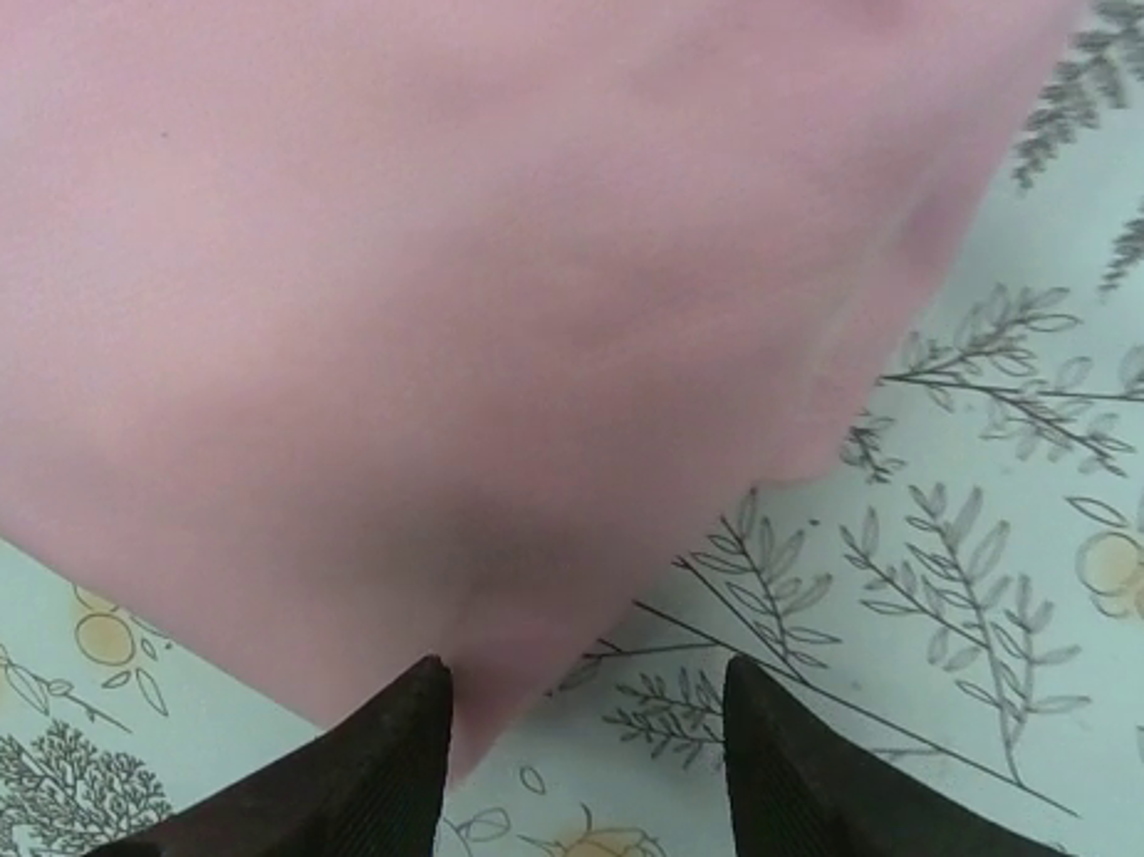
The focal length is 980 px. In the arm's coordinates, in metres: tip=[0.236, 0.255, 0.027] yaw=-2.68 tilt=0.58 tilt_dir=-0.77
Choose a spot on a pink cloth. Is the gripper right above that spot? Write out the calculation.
Pink cloth: pixel (352, 303)
Going straight down, the gripper lands at: (602, 646)
Gap right in the picture ≈ -0.028 m
Gap up in the picture ≈ 0.056 m
Picture right, in the arm's axes = (cos(yaw), sin(yaw)) = (cos(-2.68), sin(-2.68)) = (-0.895, -0.445)
Picture up, in the arm's axes = (-sin(yaw), cos(yaw)) = (0.445, -0.895)
Move = gap right × picture right + gap up × picture up = -0.028 × (-0.895, -0.445) + 0.056 × (0.445, -0.895) = (0.050, -0.038) m
Goal = tip + move = (0.236, 0.255) + (0.050, -0.038) = (0.286, 0.217) m
Length of the move = √(0.050² + (-0.038)²) = 0.063 m
Lined up (within 0.02 m)? 0.063 ≥ 0.02, so no
